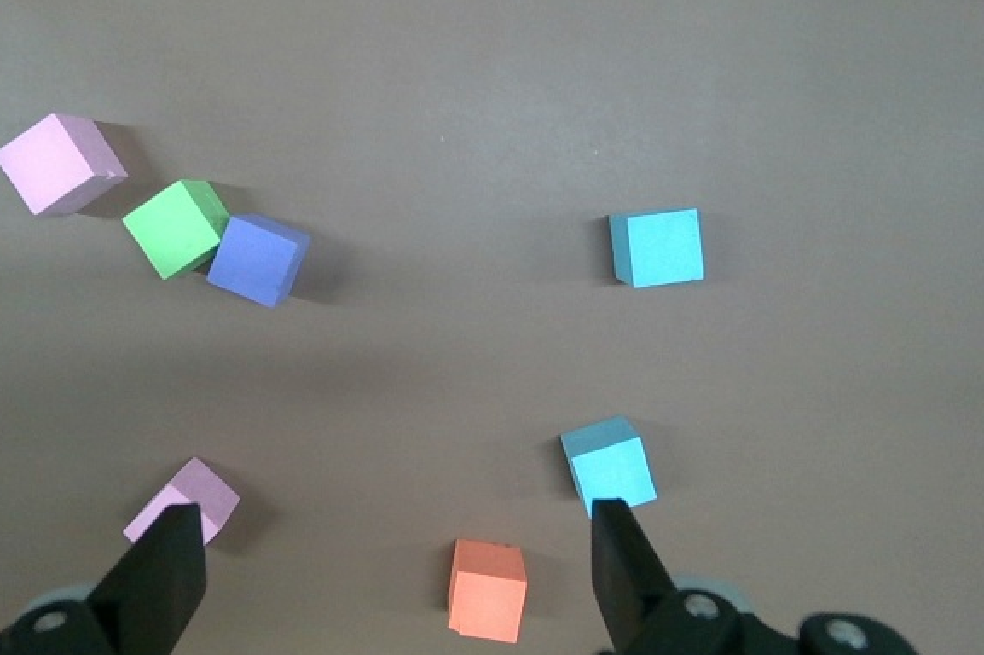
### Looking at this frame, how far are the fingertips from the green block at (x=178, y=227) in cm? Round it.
44 cm

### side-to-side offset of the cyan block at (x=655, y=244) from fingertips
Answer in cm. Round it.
right 19 cm

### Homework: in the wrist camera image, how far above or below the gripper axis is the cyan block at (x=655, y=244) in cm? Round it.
up 4 cm

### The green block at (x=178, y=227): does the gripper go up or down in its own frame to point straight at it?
up

